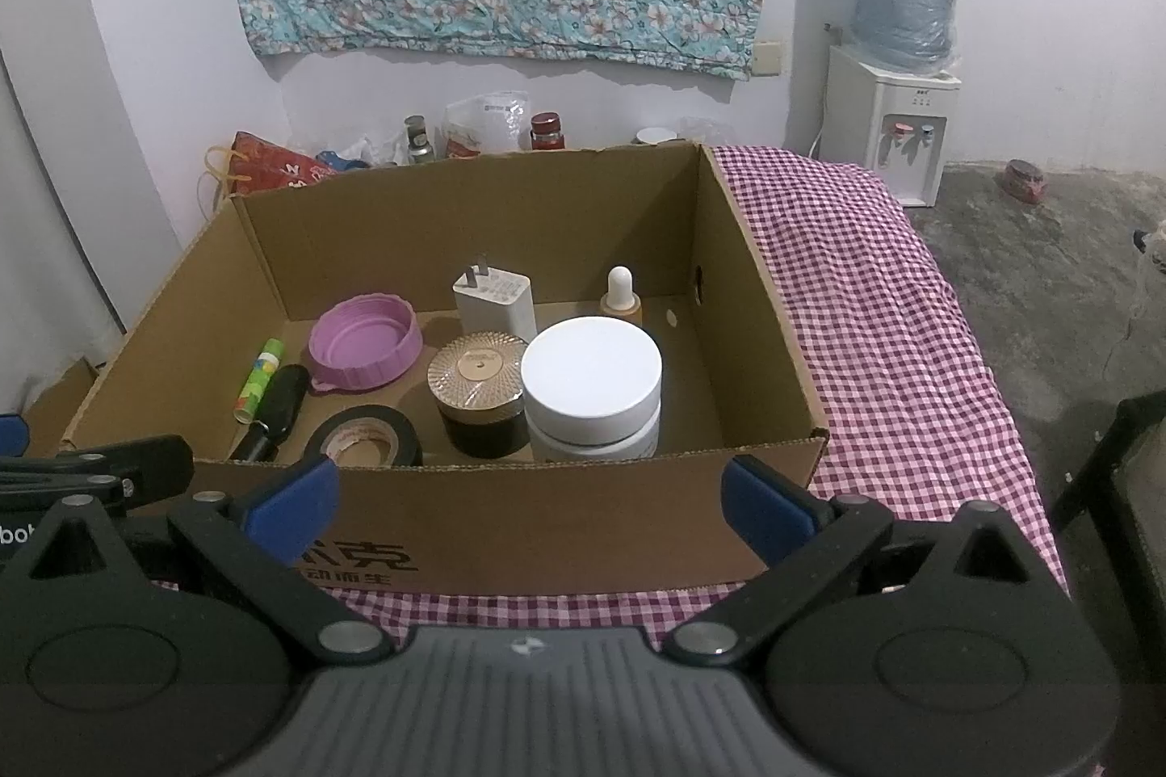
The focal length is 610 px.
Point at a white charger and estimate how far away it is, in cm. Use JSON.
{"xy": [494, 304], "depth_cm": 31.6}
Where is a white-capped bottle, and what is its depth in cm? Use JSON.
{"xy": [593, 388], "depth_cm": 19.1}
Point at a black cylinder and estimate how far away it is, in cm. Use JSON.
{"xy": [274, 411], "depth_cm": 31.2}
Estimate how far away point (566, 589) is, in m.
0.249
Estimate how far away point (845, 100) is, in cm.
124.2
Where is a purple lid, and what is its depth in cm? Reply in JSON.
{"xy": [363, 352], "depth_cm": 35.0}
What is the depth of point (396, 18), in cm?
126.7
